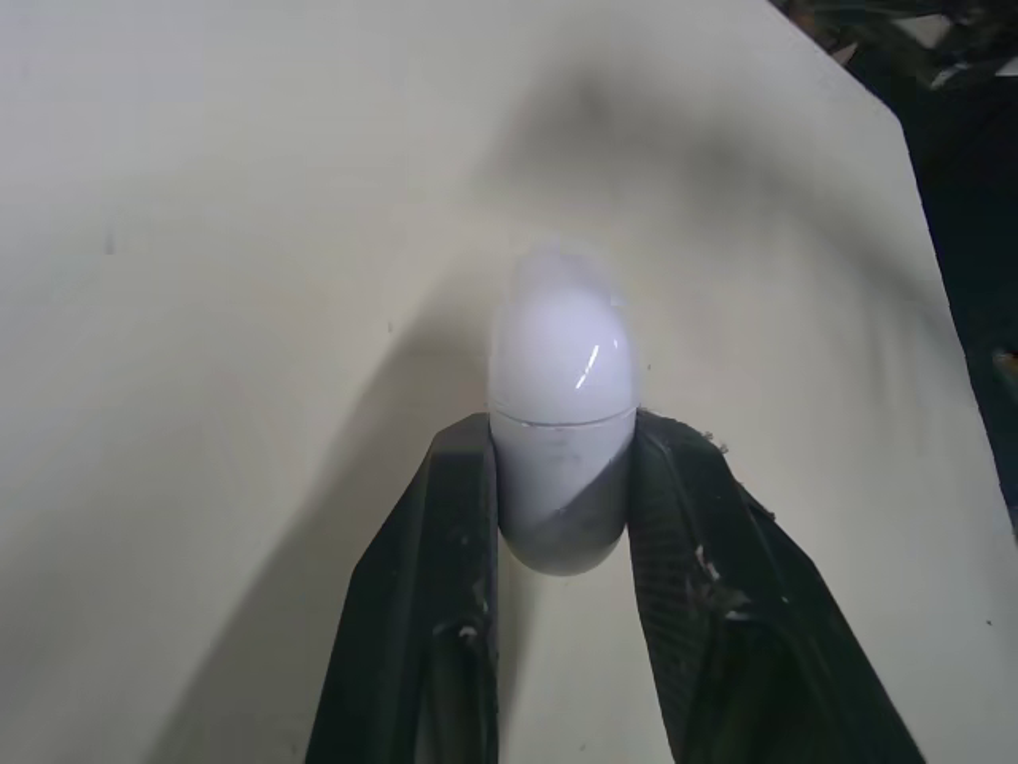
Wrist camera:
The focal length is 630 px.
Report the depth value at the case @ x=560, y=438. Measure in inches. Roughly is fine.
3 in from the camera.

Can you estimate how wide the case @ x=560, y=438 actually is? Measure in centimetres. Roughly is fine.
2 cm or so.

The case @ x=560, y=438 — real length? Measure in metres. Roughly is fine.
About 0.04 m.

